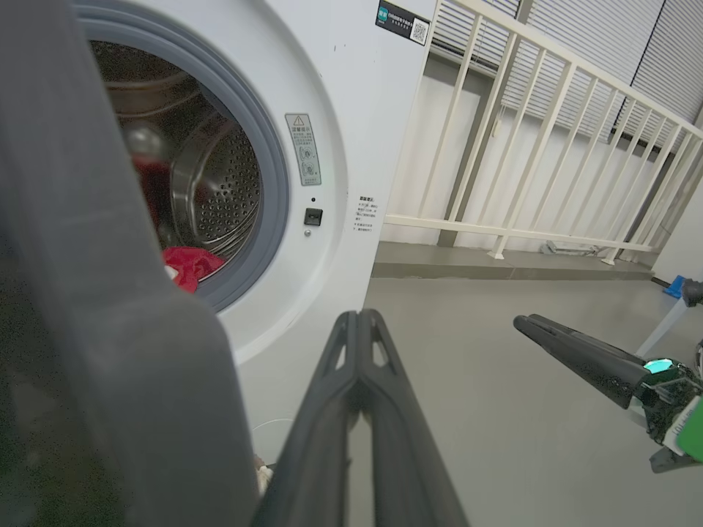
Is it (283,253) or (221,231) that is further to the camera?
(221,231)

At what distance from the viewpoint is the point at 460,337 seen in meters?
1.100

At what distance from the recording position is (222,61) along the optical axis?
1.100 ft

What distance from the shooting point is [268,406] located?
53.4cm

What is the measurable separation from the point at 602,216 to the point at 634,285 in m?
0.527

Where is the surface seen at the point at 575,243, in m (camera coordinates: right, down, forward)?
(1.087, -0.095, 1.688)

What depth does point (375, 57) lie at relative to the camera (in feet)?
1.217

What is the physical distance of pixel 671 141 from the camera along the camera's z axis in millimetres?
1524

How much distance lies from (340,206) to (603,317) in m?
1.452

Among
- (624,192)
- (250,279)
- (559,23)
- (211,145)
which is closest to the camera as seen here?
(250,279)

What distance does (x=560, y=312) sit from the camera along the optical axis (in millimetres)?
1391

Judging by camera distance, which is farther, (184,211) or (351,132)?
(184,211)

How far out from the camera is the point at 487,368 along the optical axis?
98.7 cm

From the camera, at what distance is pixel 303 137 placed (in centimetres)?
39.5

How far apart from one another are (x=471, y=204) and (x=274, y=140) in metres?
1.200

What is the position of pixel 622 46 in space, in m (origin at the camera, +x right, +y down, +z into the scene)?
(1.003, -0.806, 1.233)

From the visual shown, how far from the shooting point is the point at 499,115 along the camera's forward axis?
1232 mm

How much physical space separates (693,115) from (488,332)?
1562 millimetres

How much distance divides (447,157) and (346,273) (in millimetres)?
994

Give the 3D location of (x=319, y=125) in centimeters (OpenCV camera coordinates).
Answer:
(-3.5, -15.1, 39.5)

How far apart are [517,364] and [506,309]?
0.325m

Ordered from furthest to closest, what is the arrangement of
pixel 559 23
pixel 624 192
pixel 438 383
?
pixel 624 192, pixel 559 23, pixel 438 383

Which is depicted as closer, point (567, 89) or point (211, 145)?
point (211, 145)
